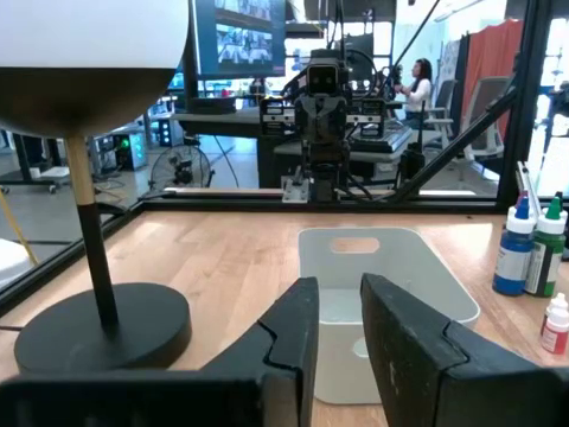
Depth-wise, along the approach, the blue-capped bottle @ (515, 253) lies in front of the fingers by 11.5 inches.
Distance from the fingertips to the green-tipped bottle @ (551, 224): 16.2 inches.
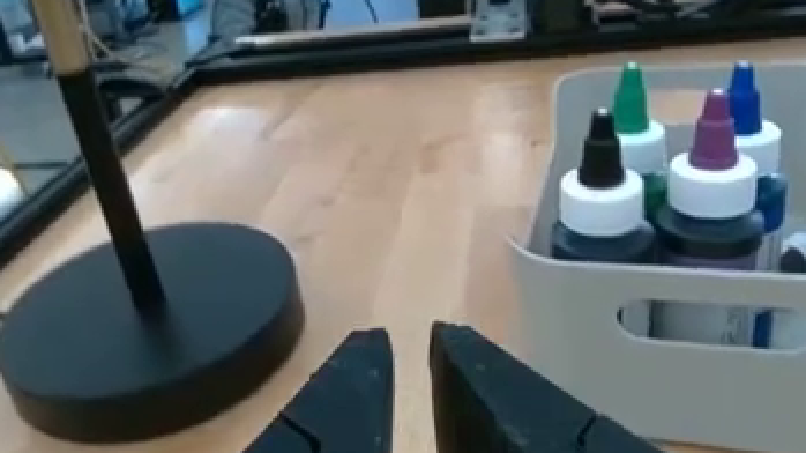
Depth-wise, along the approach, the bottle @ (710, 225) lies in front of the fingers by 5.3 inches.
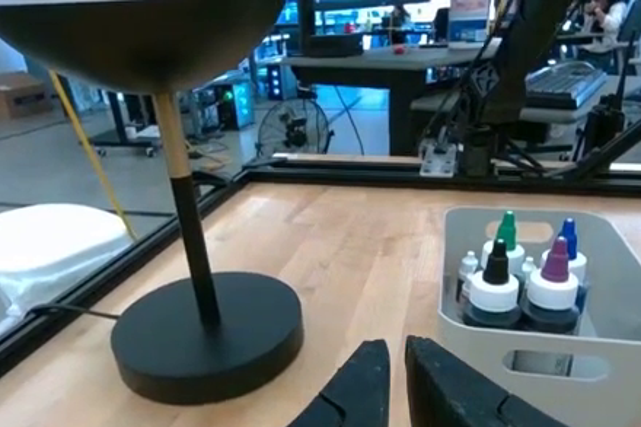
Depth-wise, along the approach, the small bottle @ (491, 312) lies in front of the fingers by 6.1 inches.
